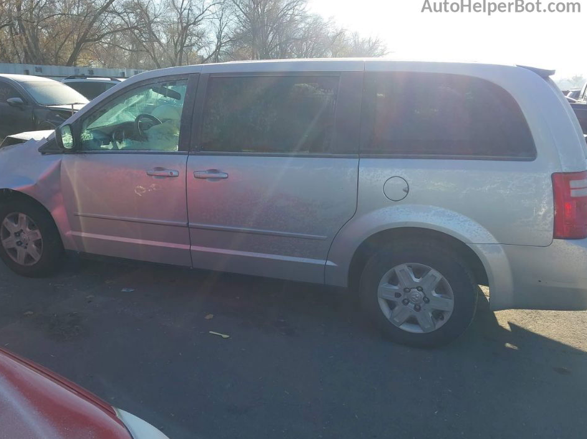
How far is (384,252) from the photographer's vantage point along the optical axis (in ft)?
10.5

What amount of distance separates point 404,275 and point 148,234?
6.66 ft

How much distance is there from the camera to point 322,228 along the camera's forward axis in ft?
11.0

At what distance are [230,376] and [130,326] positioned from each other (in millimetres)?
1015

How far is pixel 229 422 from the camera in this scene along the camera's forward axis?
8.45 ft

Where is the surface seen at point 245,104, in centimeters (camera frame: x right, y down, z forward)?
(-36, -86, 355)

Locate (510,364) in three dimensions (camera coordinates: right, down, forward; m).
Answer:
(1.41, 0.94, 3.16)

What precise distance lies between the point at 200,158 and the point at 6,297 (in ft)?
6.71

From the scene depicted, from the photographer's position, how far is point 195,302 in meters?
3.95

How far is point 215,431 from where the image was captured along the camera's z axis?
251 centimetres

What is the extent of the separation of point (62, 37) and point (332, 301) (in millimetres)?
33370

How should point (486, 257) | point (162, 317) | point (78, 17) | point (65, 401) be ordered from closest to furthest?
point (65, 401)
point (486, 257)
point (162, 317)
point (78, 17)

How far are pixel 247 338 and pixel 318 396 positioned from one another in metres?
0.80

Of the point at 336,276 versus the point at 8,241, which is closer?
the point at 336,276

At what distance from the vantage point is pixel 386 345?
336cm

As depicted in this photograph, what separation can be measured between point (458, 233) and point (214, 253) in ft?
5.89

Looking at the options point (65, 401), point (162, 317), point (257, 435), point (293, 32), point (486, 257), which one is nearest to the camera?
point (65, 401)

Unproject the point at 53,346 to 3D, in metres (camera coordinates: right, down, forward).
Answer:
(-1.63, 0.86, 3.25)

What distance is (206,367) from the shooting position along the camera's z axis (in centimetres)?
306

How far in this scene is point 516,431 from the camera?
8.36ft

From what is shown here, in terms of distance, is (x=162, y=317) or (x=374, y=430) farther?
(x=162, y=317)

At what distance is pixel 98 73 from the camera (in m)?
24.8

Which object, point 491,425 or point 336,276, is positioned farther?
point 336,276
